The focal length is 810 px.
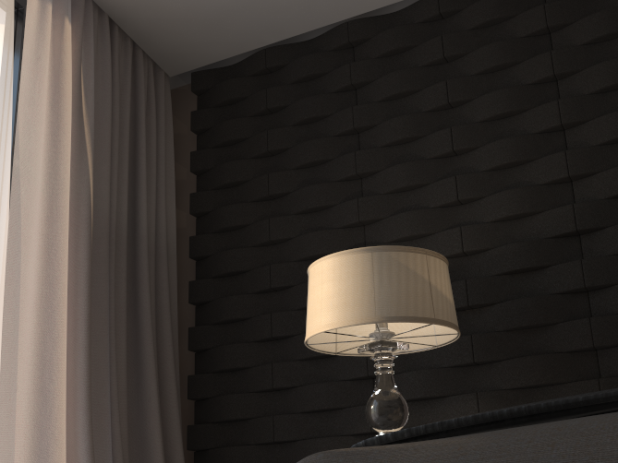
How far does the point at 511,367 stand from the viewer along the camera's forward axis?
268 cm

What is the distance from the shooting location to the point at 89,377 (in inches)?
105

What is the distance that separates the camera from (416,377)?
111 inches

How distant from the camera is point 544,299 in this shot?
2.69m

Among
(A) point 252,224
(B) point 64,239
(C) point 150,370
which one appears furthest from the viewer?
(A) point 252,224

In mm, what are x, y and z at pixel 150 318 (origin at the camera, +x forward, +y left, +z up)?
(3127, 606, -335)

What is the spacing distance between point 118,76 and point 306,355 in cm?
136

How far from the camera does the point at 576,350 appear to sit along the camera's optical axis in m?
2.60

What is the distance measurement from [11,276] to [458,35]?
1848mm

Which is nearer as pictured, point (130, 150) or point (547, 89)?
point (547, 89)

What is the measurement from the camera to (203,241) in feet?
11.4

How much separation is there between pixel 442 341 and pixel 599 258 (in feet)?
2.00

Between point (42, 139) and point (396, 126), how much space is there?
4.25 feet

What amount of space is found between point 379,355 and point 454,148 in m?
0.99

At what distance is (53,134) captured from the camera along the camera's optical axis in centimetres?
289

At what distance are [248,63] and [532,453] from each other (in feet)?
10.6

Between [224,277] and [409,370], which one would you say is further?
[224,277]

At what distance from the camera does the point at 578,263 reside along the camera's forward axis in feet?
8.73

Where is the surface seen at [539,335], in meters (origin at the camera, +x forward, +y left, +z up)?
(2.69, -0.77, -0.35)

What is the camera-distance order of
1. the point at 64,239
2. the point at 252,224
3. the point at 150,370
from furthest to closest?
1. the point at 252,224
2. the point at 150,370
3. the point at 64,239

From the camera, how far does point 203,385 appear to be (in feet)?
10.7

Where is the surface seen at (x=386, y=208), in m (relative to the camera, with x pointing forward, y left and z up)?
(3.10, -0.30, 0.09)
